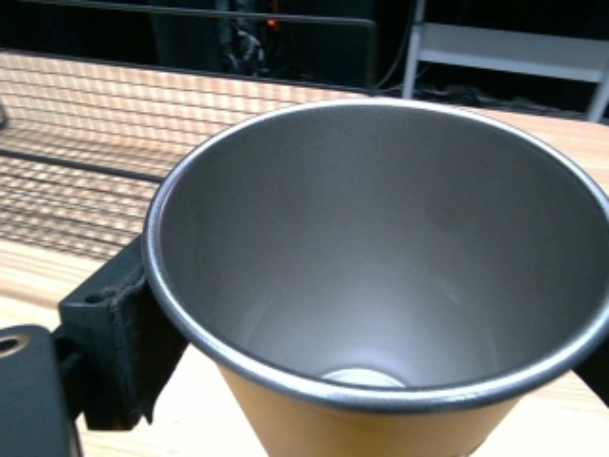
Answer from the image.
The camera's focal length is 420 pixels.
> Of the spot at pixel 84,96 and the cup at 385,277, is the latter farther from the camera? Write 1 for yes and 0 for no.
0
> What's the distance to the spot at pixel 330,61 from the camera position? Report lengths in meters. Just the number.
1.739
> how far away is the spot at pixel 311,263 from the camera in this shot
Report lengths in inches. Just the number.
4.6
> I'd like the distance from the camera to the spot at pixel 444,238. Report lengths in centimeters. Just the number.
10.5
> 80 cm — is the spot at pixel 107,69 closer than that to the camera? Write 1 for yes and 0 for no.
1
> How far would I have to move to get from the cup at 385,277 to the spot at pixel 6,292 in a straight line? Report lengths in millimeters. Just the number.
247
